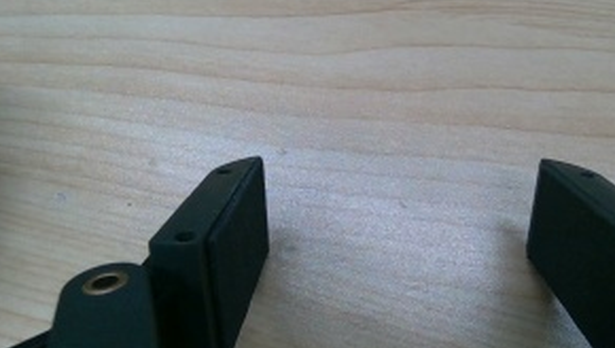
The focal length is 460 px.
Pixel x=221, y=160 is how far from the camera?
0.123 m

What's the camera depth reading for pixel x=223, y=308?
0.072 m

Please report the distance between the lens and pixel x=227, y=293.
0.074 m

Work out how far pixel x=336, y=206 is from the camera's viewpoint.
0.113 m

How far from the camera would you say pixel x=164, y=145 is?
0.126 m

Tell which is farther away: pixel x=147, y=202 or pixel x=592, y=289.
pixel x=147, y=202

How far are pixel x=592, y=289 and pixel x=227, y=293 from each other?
0.059 m

